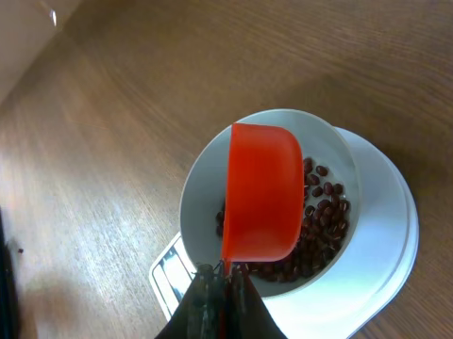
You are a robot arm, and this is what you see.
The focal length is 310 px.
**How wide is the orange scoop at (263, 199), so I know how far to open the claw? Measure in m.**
That'd be about 0.025 m.

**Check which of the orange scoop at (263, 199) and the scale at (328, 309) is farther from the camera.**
The scale.

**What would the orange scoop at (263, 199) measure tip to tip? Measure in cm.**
4.8 cm end to end.

